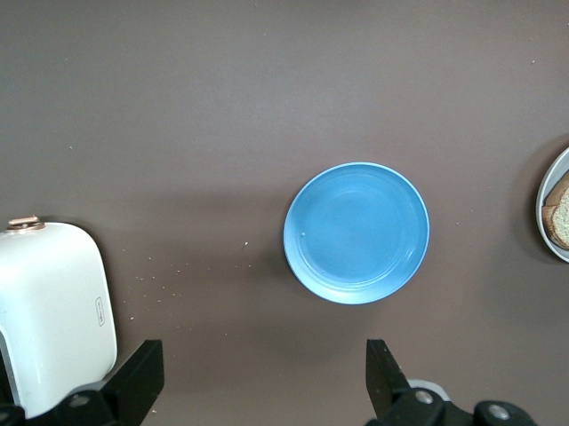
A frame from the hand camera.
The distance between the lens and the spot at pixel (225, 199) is 46.7 centimeters.
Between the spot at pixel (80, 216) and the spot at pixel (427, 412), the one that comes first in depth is the spot at pixel (427, 412).
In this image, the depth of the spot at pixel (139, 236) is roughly 47.0 centimeters.
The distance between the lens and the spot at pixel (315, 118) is 45.2 centimeters.
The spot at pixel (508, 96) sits 46.2 centimeters from the camera.
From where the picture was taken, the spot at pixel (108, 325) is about 45.7 centimeters away.
